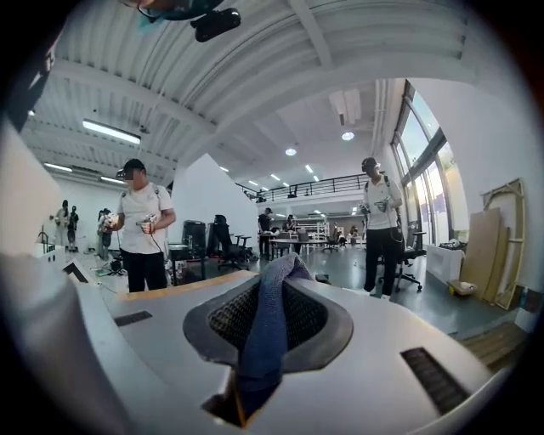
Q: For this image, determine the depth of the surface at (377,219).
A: Estimated at 1.20 metres.
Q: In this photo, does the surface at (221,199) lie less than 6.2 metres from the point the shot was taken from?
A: yes
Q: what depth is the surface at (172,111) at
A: The camera is 1.23 metres from the surface at (172,111).
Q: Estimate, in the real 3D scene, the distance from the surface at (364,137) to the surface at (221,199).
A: Roughly 6.70 metres in a straight line.
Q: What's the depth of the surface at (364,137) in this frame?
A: About 4.62 metres.
